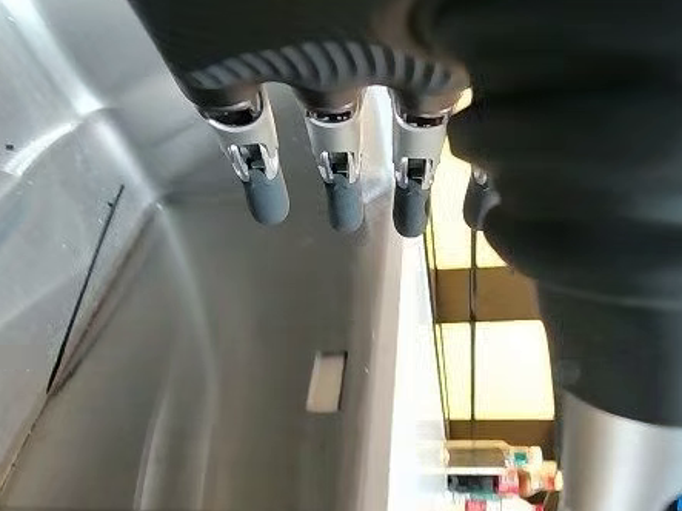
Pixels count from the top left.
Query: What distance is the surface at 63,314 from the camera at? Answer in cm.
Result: 36.3 centimeters
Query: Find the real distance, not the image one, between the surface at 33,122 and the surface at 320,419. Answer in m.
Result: 0.288 meters
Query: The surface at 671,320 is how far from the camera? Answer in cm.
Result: 5.3 centimeters
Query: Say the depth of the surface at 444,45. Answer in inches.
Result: 2.5 inches
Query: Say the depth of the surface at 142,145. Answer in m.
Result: 0.443 meters
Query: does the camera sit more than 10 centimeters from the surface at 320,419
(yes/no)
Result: Yes
